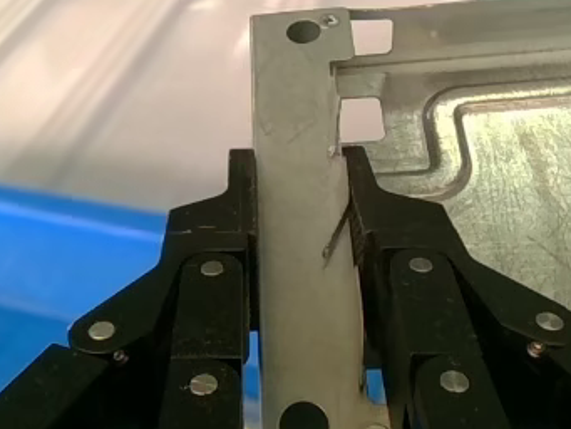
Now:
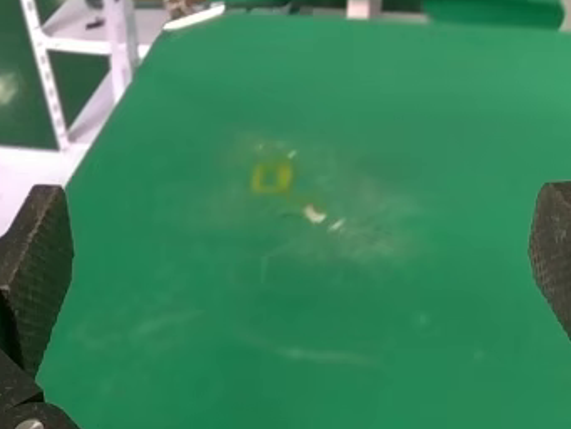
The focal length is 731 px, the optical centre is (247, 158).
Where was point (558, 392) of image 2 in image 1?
out of view
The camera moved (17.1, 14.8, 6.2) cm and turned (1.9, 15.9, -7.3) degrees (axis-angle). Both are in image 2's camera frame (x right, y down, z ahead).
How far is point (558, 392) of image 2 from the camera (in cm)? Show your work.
Same point in image 1: out of view, so can't triangulate
Depth by eye: about 43.0 cm
